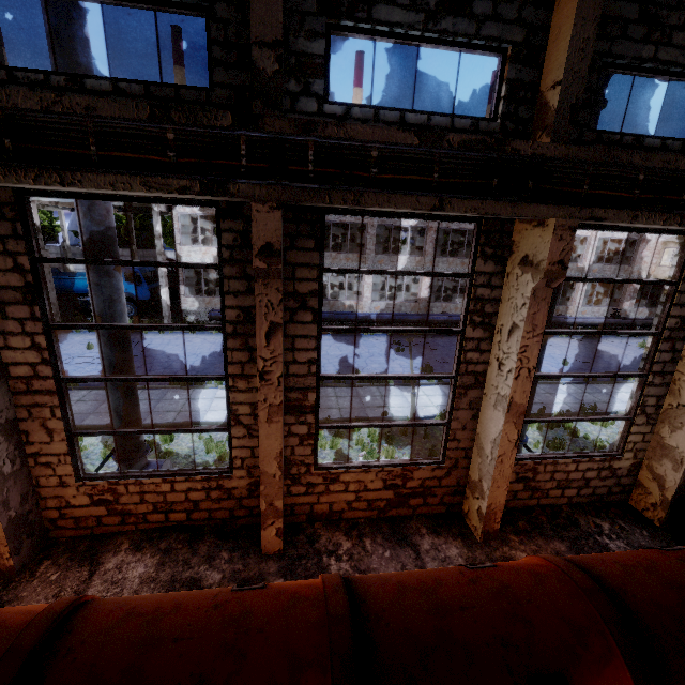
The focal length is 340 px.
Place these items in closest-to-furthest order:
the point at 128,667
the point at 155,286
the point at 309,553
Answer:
the point at 128,667 < the point at 309,553 < the point at 155,286

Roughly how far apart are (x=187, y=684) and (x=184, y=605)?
78 centimetres

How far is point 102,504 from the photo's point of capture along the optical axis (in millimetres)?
6719

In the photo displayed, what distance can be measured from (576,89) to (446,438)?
6414mm

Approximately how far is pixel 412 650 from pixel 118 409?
682cm

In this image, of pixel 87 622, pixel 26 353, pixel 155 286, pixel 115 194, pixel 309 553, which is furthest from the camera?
pixel 155 286

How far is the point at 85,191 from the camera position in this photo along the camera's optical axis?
464 cm

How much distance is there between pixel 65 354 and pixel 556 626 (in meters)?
21.7

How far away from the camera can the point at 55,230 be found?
189ft

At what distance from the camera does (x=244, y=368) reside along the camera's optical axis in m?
6.29

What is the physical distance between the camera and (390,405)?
46.2ft

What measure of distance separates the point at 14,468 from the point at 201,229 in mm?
26400

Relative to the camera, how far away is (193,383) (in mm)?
15141

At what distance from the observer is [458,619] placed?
370 centimetres

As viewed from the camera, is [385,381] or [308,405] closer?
[308,405]

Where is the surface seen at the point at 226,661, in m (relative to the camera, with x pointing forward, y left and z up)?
(3.25, 1.10, -3.03)

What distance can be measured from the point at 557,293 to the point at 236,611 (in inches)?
328

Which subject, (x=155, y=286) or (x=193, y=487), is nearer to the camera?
(x=193, y=487)

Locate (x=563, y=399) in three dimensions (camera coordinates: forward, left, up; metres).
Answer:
(15.41, -9.94, -2.58)

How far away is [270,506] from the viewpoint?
6.30 metres

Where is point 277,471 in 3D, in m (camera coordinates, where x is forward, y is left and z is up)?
(6.10, 1.15, -2.30)

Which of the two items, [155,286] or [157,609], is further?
[155,286]

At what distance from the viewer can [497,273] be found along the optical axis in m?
6.40
